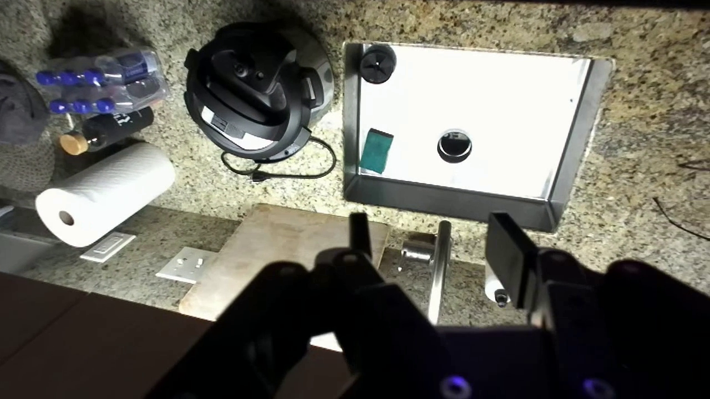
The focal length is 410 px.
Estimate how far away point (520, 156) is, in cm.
107.0
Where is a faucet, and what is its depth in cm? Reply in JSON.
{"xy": [440, 265], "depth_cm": 72.3}
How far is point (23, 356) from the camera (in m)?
0.410
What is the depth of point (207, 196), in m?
1.162
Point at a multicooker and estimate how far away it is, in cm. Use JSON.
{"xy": [255, 94], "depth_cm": 68.9}
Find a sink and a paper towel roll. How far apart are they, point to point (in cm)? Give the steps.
Sink: at (576, 138), depth ≈ 93.2 cm
Paper towel roll: at (108, 190), depth ≈ 95.4 cm
Difference across the image ≈ 109.0 cm
Depth difference = 95.4 − 93.2 = 2.2 cm
Distance = √(difference across the image² + depth difference²) = √(109.0² + 2.2²) = 109.0 cm
